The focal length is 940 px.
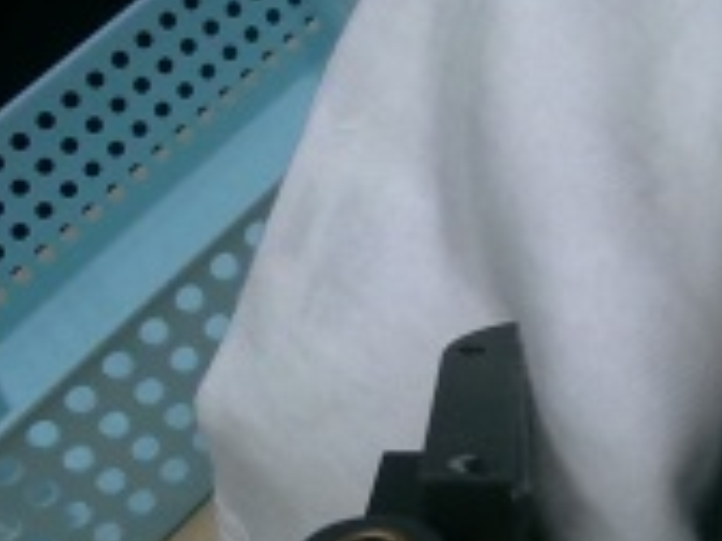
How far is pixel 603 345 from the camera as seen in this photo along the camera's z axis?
7.5 centimetres

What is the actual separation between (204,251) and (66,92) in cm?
20.2

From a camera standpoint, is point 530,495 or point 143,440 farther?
point 143,440

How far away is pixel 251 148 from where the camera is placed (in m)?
0.500

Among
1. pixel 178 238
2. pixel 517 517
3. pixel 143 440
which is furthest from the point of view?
pixel 178 238

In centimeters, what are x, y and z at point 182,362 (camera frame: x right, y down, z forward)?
(-5.7, 3.1, 32.0)

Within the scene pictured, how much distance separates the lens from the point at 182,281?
0.306 m

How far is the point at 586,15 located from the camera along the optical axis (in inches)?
3.36

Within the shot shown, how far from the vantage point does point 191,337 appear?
31.9 cm

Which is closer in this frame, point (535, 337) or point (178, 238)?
point (535, 337)

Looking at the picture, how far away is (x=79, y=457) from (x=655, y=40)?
0.884ft

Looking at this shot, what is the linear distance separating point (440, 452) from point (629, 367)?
1.7 cm

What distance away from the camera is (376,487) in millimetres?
80

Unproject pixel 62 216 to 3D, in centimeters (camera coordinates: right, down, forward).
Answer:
(-14.3, -2.5, 48.7)

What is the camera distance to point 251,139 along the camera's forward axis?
50.6 cm

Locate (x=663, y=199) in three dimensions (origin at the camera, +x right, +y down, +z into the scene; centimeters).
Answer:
(2.6, -0.6, 7.8)

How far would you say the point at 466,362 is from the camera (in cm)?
8.6

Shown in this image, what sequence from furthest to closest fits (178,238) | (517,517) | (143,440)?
(178,238)
(143,440)
(517,517)

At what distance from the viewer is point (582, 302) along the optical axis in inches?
3.03

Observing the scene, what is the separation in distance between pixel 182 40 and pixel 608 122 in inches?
17.46

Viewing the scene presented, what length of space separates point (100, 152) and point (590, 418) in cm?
44.2

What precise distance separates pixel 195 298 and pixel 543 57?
9.43 inches

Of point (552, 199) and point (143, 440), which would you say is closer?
point (552, 199)
